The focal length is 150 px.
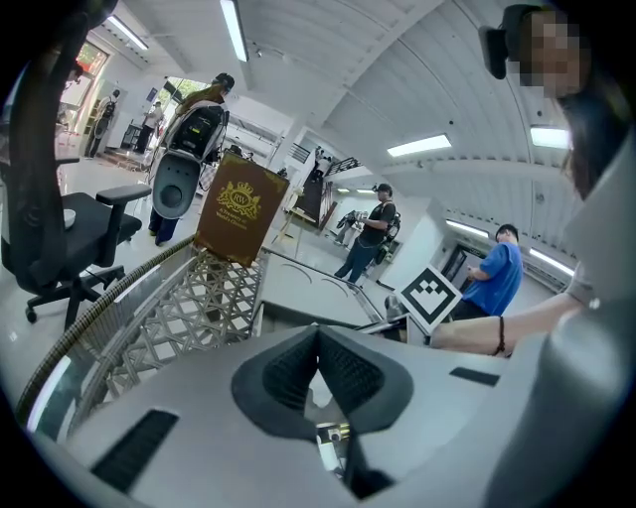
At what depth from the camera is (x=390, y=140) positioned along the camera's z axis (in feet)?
7.900

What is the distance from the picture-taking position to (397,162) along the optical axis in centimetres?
299.1

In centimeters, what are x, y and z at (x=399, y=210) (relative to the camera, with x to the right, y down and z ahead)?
(251.1, -130.7, 413.9)

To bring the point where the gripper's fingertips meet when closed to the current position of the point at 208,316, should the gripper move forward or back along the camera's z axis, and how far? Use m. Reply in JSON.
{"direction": "forward", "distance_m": 0.077}

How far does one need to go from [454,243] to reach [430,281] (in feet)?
21.009

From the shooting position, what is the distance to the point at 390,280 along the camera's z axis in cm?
400.1

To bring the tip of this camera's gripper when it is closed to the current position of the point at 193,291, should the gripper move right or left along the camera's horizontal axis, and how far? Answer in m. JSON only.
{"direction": "left", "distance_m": 0.214}

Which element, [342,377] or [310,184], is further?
[310,184]

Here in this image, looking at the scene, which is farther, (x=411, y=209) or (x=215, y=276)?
(x=411, y=209)

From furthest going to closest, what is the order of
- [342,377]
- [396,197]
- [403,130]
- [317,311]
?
[396,197]
[403,130]
[317,311]
[342,377]

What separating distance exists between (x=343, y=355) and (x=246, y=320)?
0.203 metres

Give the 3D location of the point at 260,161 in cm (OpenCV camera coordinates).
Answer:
(-172.7, -283.7, 400.7)

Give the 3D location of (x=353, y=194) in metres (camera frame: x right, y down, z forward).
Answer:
(1.405, -2.307, 5.565)

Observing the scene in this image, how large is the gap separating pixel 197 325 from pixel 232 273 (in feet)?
0.510

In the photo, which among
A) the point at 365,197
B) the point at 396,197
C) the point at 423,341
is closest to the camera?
the point at 423,341

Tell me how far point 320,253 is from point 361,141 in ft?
9.501

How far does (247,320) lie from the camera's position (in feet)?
0.733

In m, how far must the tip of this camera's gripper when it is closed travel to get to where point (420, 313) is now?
0.110

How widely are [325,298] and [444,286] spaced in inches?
8.75

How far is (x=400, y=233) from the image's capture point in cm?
388.7

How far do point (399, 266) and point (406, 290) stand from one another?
4.362 metres

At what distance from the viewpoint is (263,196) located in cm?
29.4

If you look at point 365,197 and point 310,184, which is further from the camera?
point 310,184

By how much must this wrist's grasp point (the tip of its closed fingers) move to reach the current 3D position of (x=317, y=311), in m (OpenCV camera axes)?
(-0.008, 0.049, 0.145)

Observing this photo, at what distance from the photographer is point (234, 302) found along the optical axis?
9.52 inches

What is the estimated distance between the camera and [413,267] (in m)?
4.096

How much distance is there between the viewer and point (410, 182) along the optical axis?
339.1cm
